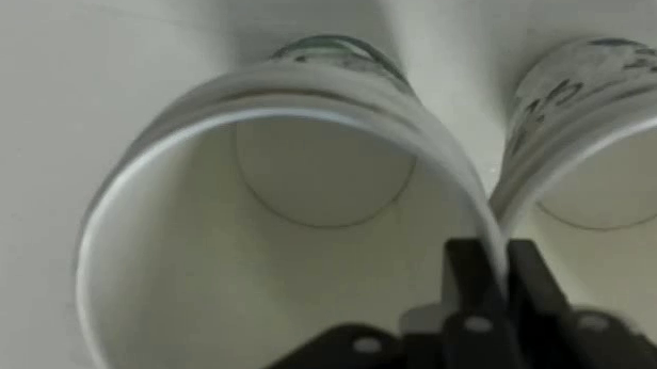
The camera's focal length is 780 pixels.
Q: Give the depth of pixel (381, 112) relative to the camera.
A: Roughly 16.1cm from the viewpoint.
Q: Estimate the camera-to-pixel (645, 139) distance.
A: I'd estimate 27.3cm.
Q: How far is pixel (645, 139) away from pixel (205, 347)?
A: Close to 17.0cm.
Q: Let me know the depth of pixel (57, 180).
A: Maybe 32.5cm.
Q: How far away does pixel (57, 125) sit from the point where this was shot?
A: That's 31.6cm.
